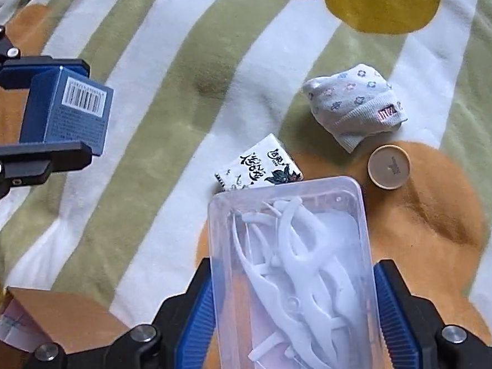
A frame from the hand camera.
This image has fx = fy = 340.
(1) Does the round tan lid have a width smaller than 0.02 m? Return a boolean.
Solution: False
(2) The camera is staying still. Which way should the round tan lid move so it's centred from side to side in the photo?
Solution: Left
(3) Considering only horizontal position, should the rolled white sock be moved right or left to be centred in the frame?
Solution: Left
